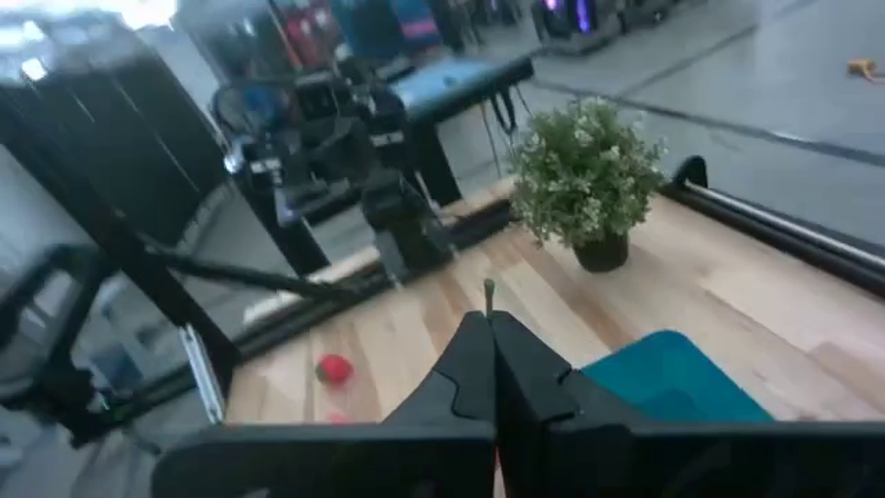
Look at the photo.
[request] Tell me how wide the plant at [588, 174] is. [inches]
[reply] Roughly 6.0 inches.
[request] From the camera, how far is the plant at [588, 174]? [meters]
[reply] Around 0.475 meters.
